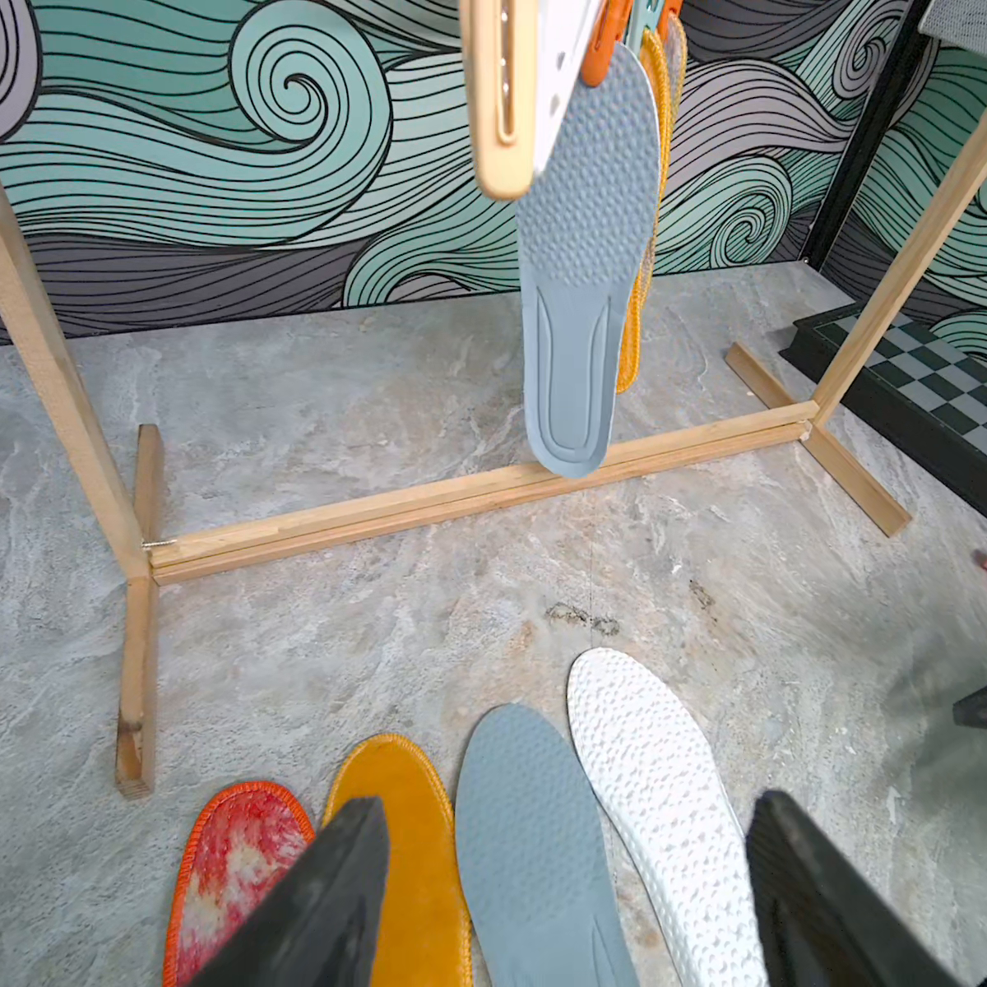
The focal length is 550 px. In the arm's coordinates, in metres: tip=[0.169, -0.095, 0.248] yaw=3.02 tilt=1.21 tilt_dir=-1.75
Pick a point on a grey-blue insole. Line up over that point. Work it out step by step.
Grey-blue insole: at (527, 817)
Going straight down, the gripper lands at: (499, 962)
Offset right in the image ≈ 0.012 m
Offset up in the image ≈ 0.063 m
Image right, in the arm's axes = (cos(yaw), sin(yaw)) = (cos(3.02), sin(3.02)) = (-0.993, 0.121)
Image up, in the arm's axes = (-sin(yaw), cos(yaw)) = (-0.121, -0.993)
Move = offset right × image right + offset up × image up = 0.012 × (-0.993, 0.121) + 0.063 × (-0.121, -0.993) = (-0.020, -0.061) m
Target = tip + move = (0.169, -0.095) + (-0.020, -0.061) = (0.149, -0.156) m
Length of the move = √((-0.020)² + (-0.061)²) = 0.064 m
Lined up to begin with (within 0.02 m)? 0.064 ≥ 0.02, so no
